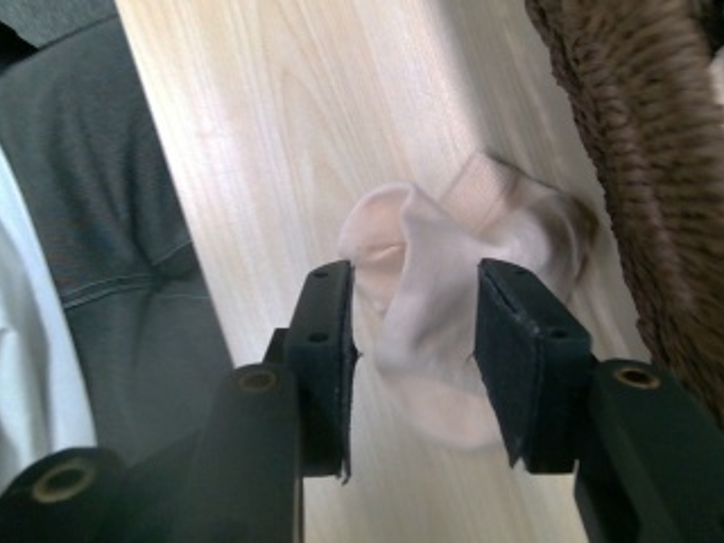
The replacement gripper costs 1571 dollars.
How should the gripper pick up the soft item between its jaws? Close the jaws gently around a bunched fold and lift slowly so the fabric doesn't slip out.
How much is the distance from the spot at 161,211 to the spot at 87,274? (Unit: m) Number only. 0.067
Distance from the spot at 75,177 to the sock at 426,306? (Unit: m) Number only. 0.282
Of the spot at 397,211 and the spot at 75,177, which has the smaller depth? spot at 397,211
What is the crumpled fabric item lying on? A light wood-grain surface.
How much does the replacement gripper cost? The replacement gripper costs 1571 dollars.
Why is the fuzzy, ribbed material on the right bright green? It isn't green; it's brown.
